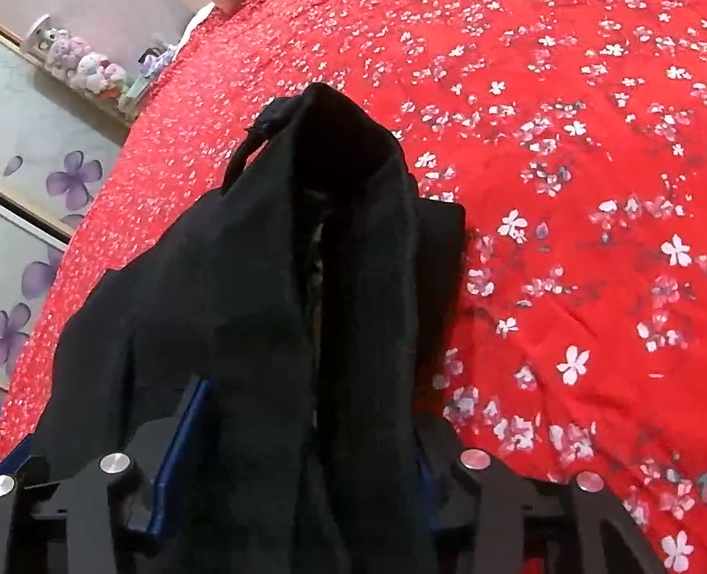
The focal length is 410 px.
distance camera the spot at (503, 241)
[A] 14.2 cm
[B] 7.2 cm
[C] 3.7 cm
-> [A] 14.2 cm
Depth estimate for the spot at (81, 486), please.
[A] 2.5 cm
[B] 3.9 cm
[C] 9.5 cm
[D] 6.1 cm
-> [D] 6.1 cm
Estimate how far the spot at (81, 486) lies from the spot at (135, 21) in the physical scene.
[A] 225.7 cm
[B] 325.7 cm
[C] 156.5 cm
[D] 108.5 cm
-> [A] 225.7 cm
How long would a straight line from the spot at (153, 145) to the spot at (214, 121) be?
[A] 18.1 cm
[B] 28.4 cm
-> [B] 28.4 cm
Compute the depth of the spot at (135, 21) in camera coordinates.
[A] 151.4 cm
[B] 271.2 cm
-> [A] 151.4 cm
Give me the range from the camera to the spot at (360, 151).
[A] 14.4 cm
[B] 29.7 cm
-> [A] 14.4 cm
Range to the spot at (214, 121)?
[A] 45.0 cm
[B] 22.7 cm
[C] 89.1 cm
[D] 176.6 cm
-> [A] 45.0 cm
Estimate the camera's range to the spot at (153, 145).
[A] 44.7 cm
[B] 94.3 cm
[C] 30.8 cm
[D] 64.9 cm
-> [D] 64.9 cm
